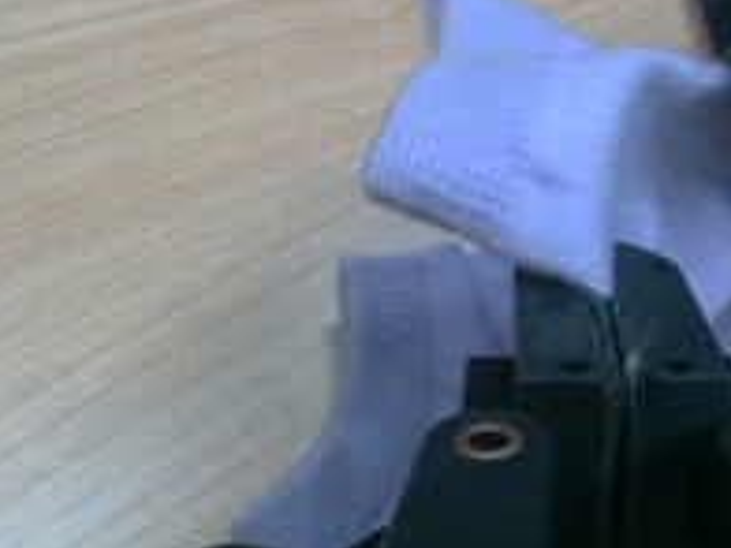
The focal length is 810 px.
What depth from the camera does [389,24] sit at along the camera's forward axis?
231 millimetres

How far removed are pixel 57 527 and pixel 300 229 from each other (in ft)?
0.251

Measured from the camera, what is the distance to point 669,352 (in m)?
0.074

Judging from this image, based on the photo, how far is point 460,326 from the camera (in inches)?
6.60

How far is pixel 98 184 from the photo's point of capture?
7.57 inches

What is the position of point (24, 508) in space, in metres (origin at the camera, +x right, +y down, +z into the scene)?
(-0.058, 0.041, 0.152)

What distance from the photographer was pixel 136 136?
0.201 metres

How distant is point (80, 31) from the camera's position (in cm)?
21.9

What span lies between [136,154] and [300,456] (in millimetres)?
84

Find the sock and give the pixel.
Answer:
(546,177)

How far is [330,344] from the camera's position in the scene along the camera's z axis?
0.566 ft

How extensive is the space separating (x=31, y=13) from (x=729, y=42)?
0.178m

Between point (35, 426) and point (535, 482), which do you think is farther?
point (35, 426)

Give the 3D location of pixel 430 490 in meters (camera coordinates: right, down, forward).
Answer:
(0.005, 0.017, 0.064)

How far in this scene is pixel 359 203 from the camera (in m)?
0.194

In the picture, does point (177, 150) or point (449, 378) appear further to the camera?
point (177, 150)

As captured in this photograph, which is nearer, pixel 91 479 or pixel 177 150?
pixel 91 479

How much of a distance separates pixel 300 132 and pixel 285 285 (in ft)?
0.147
